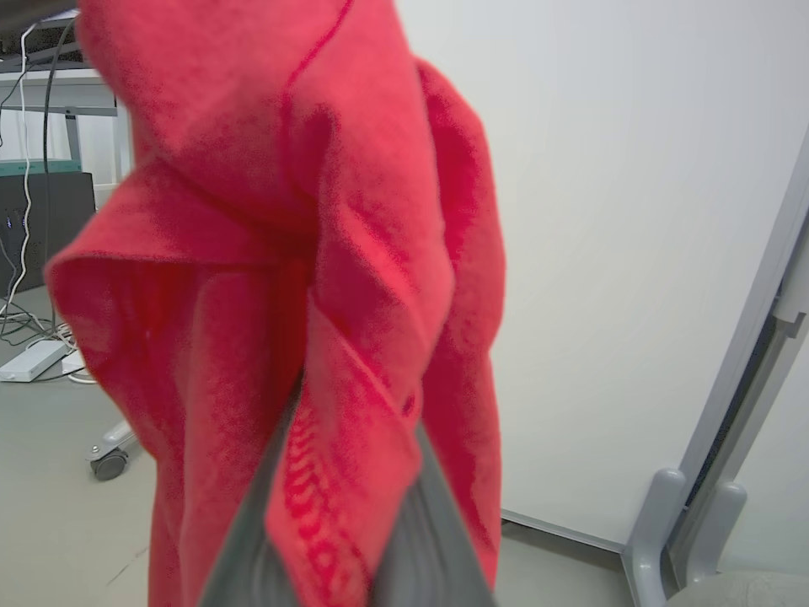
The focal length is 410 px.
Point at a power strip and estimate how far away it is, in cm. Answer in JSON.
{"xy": [41, 355], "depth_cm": 116.4}
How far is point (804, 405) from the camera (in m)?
0.501
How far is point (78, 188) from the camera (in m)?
1.817
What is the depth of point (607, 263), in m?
0.540
